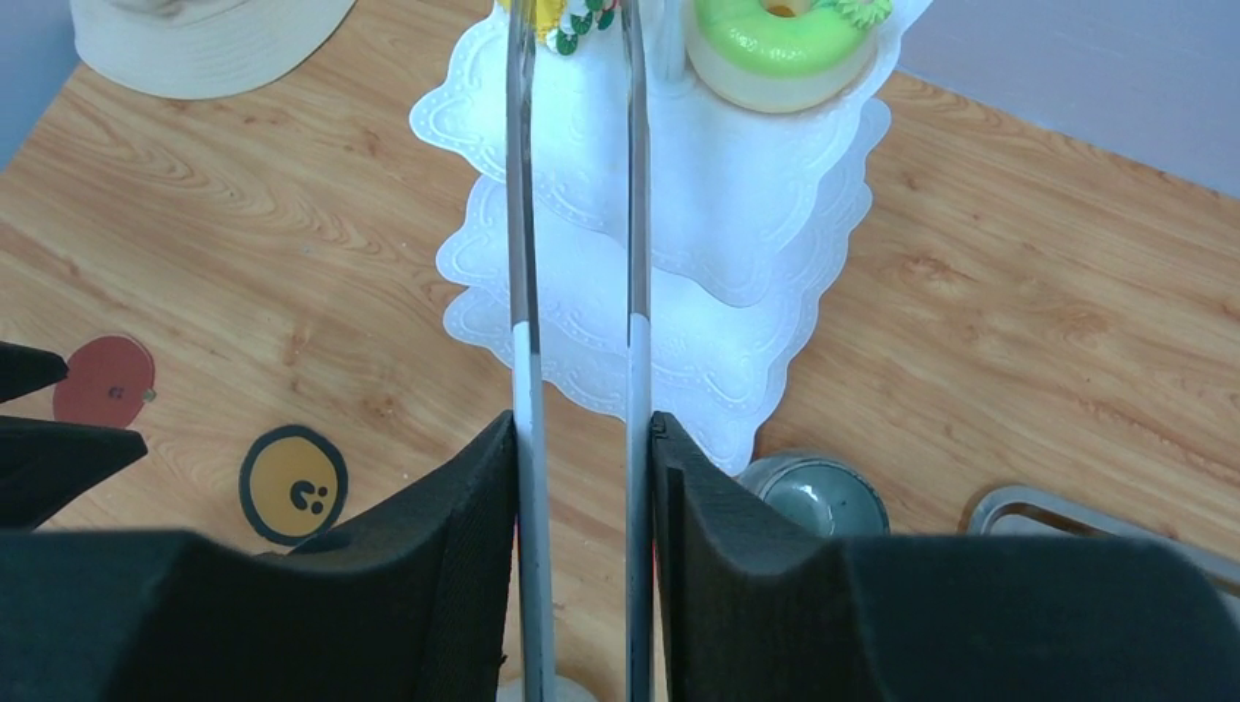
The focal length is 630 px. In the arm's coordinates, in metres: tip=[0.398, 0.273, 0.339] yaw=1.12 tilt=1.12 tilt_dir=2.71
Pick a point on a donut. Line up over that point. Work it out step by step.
Donut: pixel (775, 37)
Spot straight below the gripper: (630, 483)
Error right in the picture ≈ 0.059 m
Error up in the picture ≈ 0.139 m
Picture right, in the arm's axes = (cos(yaw), sin(yaw)) = (cos(1.12), sin(1.12)) = (0.436, 0.900)
Picture up, in the arm's axes = (-sin(yaw), cos(yaw)) = (-0.900, 0.436)
Move = error right × picture right + error up × picture up = 0.059 × (0.436, 0.900) + 0.139 × (-0.900, 0.436) = (-0.099, 0.114) m
New position = tip + move = (0.398, 0.273) + (-0.099, 0.114) = (0.299, 0.387) m
Distance to move = √((-0.099)² + 0.114²) = 0.151 m
Lined up to begin with (within 0.02 m)? 0.151 ≥ 0.02, so no
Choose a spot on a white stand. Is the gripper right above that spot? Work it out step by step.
White stand: pixel (731, 220)
Spot straight below the gripper: (630, 483)
Error right in the picture ≈ 0.045 m
Error up in the picture ≈ 0.083 m
Picture right, in the arm's axes = (cos(yaw), sin(yaw)) = (cos(1.12), sin(1.12)) = (0.436, 0.900)
Picture up, in the arm's axes = (-sin(yaw), cos(yaw)) = (-0.900, 0.436)
Move = error right × picture right + error up × picture up = 0.045 × (0.436, 0.900) + 0.083 × (-0.900, 0.436) = (-0.055, 0.077) m
New position = tip + move = (0.398, 0.273) + (-0.055, 0.077) = (0.343, 0.350) m
Distance to move = √((-0.055)² + 0.077²) = 0.095 m
Lined up (within 0.02 m)? 0.095 ≥ 0.02, so no
